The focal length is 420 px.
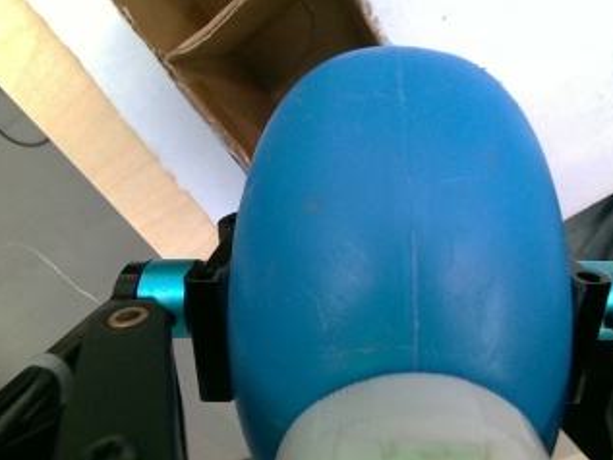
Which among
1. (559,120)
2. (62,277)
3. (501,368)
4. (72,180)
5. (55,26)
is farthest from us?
(62,277)

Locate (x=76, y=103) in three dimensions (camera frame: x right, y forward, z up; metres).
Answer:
(-0.211, 0.404, 0.117)

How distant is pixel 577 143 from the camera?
0.36 metres

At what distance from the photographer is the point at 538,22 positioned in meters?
0.33

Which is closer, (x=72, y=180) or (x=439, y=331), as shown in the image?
(x=439, y=331)

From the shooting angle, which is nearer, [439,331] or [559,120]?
[439,331]

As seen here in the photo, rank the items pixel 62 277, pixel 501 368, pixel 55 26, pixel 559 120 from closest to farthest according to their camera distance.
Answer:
pixel 501 368 < pixel 559 120 < pixel 55 26 < pixel 62 277

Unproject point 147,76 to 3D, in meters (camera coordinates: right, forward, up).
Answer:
(-0.140, 0.386, 0.137)

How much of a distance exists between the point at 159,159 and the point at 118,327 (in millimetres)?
369

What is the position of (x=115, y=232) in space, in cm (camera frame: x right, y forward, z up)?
(-54.0, 124.0, -0.8)

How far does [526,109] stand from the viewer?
35.4 centimetres

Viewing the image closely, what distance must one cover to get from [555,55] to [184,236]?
38.6 cm

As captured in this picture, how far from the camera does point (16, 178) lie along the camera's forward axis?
120.8 cm

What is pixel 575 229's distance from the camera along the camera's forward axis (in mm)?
471

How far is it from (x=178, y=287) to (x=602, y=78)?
1.313 feet

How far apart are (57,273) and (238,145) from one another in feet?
4.25

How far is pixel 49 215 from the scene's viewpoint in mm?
1240

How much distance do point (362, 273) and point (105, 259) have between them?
135.4cm

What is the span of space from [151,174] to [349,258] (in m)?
0.40

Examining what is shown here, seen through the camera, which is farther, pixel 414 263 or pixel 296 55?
pixel 296 55

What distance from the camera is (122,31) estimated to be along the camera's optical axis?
0.37 metres

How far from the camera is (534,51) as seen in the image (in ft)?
1.10

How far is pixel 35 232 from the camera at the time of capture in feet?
4.15
